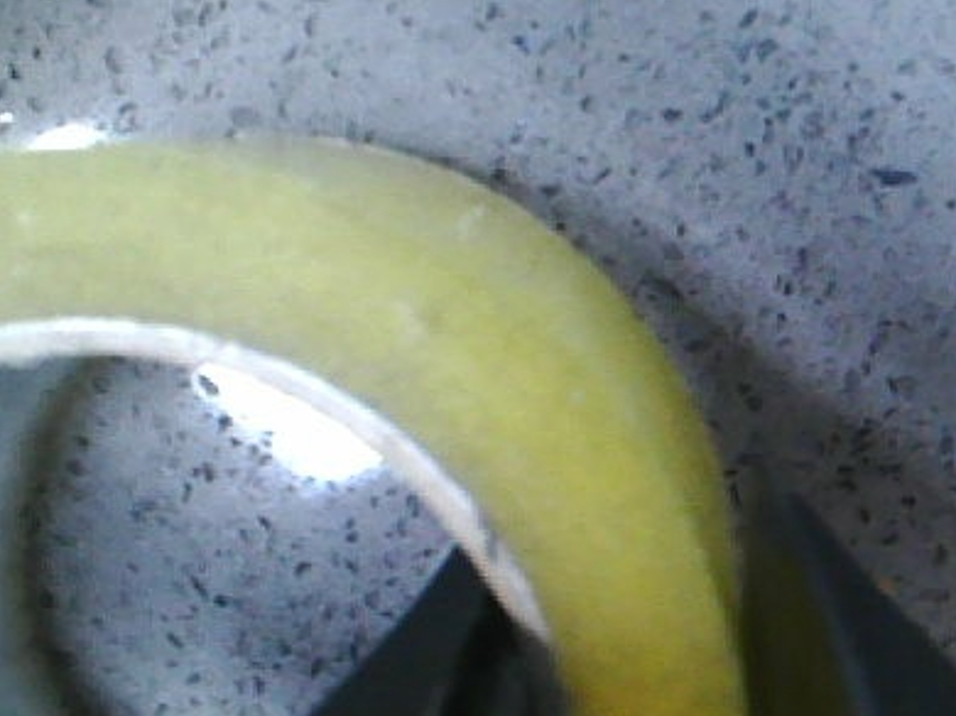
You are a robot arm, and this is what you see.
Prompt: Could you work out how far sideways the hand needs to shift to line up with the tape located at 366,280? Reply in plain English.
Response: Close to 2.2 centimeters to the left.

Prompt: For alignment with the tape located at 366,280, how much vertical motion in the tool frame does the gripper need? Reply in plain English.
Response: Shift 3.7 centimeters up to line up.

